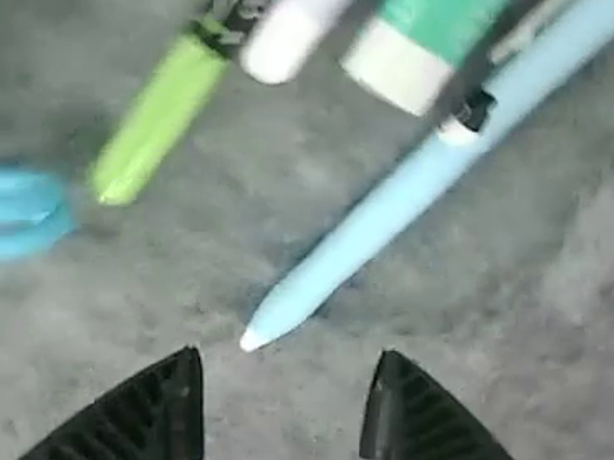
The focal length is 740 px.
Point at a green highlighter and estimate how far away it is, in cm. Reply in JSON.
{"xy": [192, 68], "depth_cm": 16.5}
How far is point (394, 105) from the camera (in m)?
0.171
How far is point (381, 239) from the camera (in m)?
0.178
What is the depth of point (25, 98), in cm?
17.3
